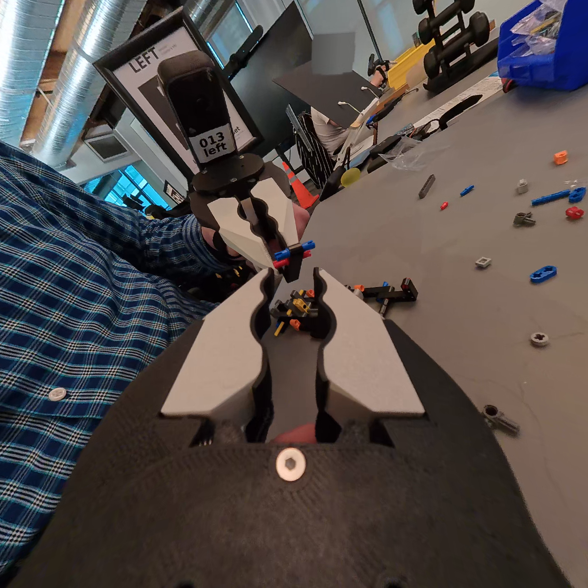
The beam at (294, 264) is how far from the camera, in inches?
5.9 in

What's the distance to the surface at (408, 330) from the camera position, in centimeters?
20.9 cm

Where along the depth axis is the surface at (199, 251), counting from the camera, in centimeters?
34.5 cm

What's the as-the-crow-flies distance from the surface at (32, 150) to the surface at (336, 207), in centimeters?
538.2 cm

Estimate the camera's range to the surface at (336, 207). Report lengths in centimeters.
57.6 cm

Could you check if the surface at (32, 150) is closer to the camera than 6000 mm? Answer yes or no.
Yes

